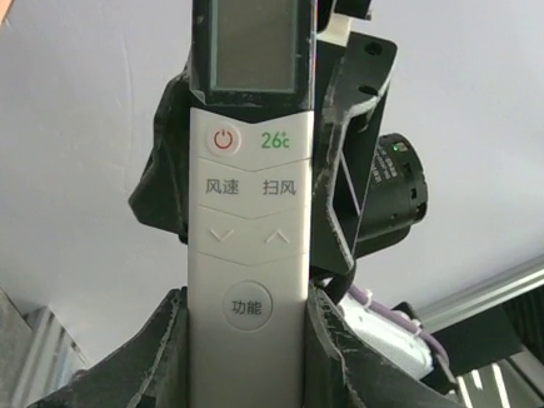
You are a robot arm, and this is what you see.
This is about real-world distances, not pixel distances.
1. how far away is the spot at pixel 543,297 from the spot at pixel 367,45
139.1 in
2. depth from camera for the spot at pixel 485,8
28.0 in
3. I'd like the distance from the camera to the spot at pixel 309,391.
5.0 in
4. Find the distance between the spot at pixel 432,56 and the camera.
28.3 in
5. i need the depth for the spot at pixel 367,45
8.9 in
